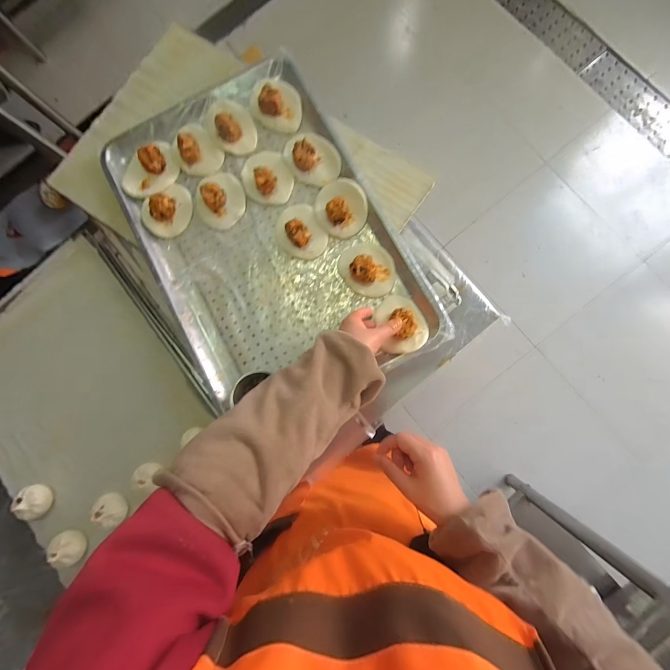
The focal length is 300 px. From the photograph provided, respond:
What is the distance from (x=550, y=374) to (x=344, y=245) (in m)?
1.245

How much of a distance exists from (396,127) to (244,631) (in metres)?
1.694

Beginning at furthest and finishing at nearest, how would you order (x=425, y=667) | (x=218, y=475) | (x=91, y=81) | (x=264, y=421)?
(x=91, y=81) → (x=264, y=421) → (x=218, y=475) → (x=425, y=667)

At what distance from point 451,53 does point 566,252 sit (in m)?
0.958

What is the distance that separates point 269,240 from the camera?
1.693ft

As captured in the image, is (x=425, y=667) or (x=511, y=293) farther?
(x=511, y=293)

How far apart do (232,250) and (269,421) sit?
1.139ft

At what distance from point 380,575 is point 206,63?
0.798 meters

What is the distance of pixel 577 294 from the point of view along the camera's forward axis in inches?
50.46

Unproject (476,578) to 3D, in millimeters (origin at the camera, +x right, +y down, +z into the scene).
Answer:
(147, 253, 313)

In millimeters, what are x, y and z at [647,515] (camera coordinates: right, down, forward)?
(1287, 741, 1239)

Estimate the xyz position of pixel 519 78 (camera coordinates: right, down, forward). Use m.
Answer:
(0.737, -1.023, 1.203)

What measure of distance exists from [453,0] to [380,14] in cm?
29.7

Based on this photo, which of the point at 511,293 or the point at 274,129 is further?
the point at 511,293

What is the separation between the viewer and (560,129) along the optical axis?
1211 mm

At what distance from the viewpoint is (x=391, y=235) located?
49.1 cm

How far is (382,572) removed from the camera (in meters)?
0.226

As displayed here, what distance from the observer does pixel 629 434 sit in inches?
50.42

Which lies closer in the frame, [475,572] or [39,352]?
[475,572]

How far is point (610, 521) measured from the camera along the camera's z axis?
4.160 ft

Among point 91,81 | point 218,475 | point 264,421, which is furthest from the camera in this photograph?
point 91,81

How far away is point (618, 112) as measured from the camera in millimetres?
1224

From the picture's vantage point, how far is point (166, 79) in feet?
1.828
